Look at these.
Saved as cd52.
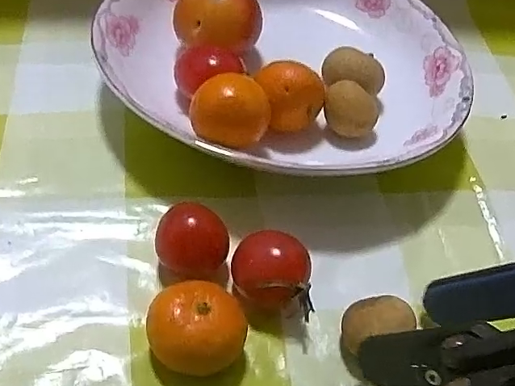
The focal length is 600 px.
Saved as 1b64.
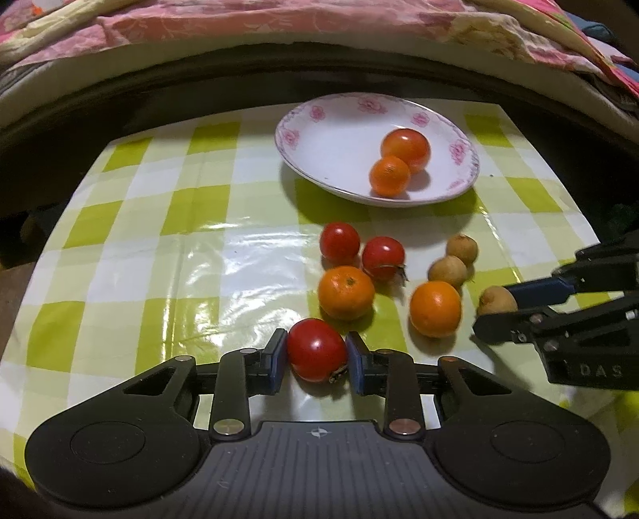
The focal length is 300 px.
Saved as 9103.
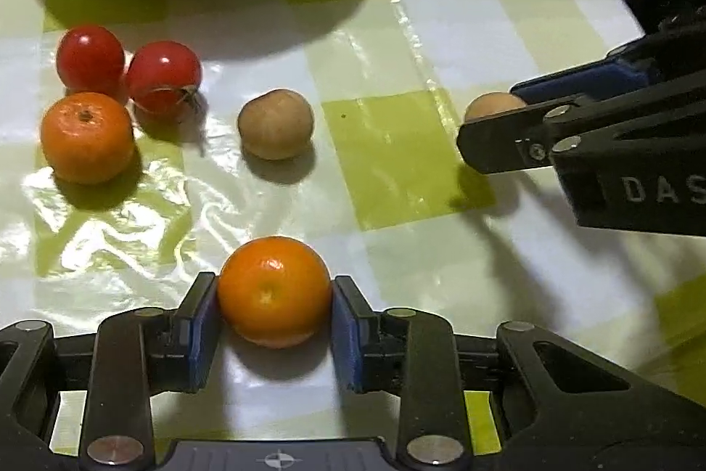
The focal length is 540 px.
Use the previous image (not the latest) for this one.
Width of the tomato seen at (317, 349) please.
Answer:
0.028 m or so.
